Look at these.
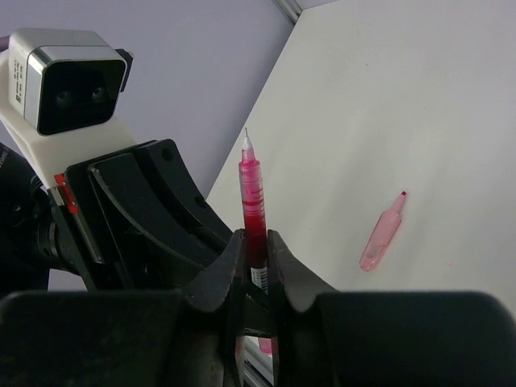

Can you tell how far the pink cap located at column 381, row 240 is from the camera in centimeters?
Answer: 41.3
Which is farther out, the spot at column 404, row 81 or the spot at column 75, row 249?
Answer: spot at column 404, row 81
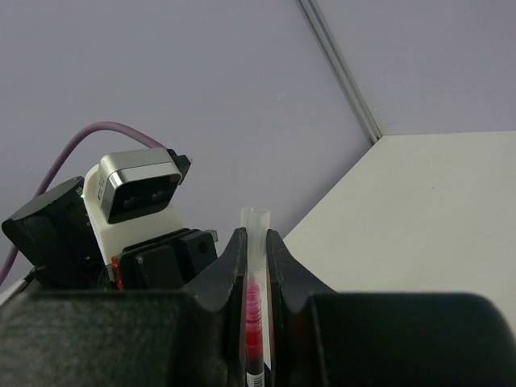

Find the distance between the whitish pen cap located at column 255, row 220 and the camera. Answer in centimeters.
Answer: 15.1
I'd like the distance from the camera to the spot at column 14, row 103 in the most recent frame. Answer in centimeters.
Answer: 54.2
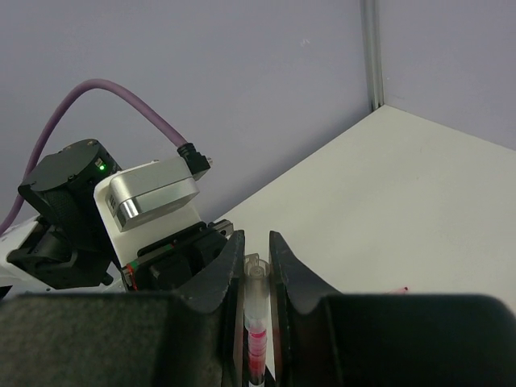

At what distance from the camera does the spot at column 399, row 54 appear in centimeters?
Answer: 78.3
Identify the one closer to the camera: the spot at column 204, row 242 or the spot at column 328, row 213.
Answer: spot at column 204, row 242
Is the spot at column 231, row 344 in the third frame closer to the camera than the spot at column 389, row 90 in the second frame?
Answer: Yes.
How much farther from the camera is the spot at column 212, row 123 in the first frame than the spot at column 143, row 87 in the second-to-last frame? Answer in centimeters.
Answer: 10.2
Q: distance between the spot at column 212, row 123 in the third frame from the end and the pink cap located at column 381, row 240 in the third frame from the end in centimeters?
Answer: 47.9
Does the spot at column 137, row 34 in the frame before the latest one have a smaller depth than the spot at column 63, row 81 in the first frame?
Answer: No.
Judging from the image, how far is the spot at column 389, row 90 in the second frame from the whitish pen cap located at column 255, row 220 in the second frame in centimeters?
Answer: 76.2
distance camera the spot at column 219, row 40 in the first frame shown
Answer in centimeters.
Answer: 69.9
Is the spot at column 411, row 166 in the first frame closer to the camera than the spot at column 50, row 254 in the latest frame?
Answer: No.
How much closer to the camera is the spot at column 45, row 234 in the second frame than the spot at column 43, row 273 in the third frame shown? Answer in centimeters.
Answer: 6.3
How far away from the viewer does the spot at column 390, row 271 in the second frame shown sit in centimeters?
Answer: 53.9
